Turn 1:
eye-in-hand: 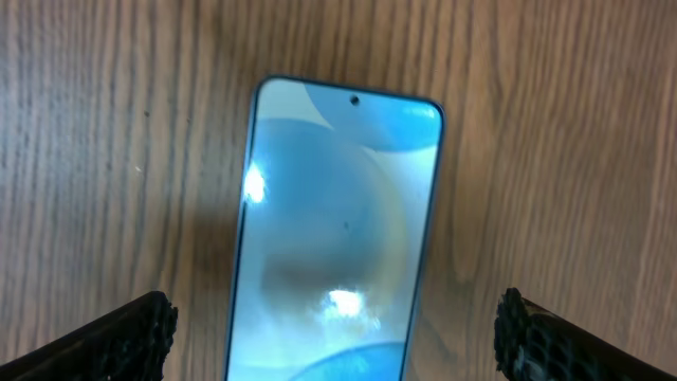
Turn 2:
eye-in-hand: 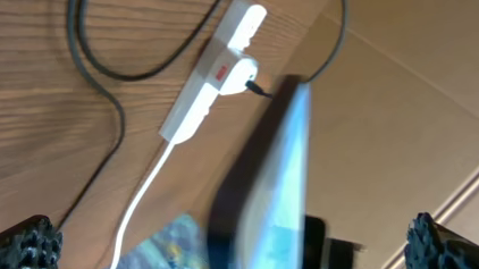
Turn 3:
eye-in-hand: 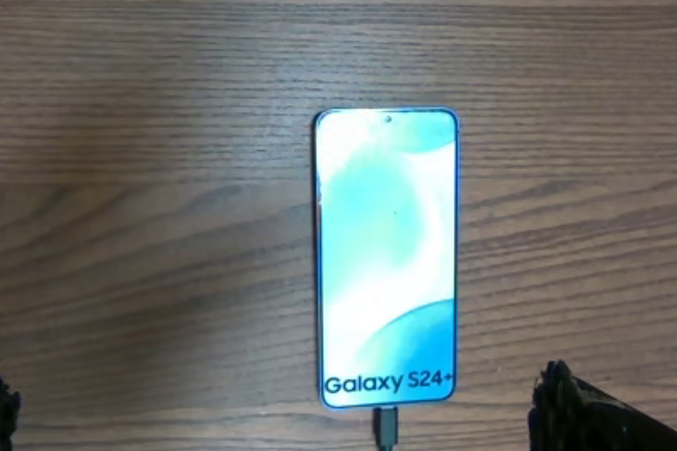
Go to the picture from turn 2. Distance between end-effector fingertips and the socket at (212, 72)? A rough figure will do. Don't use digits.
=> Thirteen inches.
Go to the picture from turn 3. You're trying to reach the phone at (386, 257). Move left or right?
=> Right.
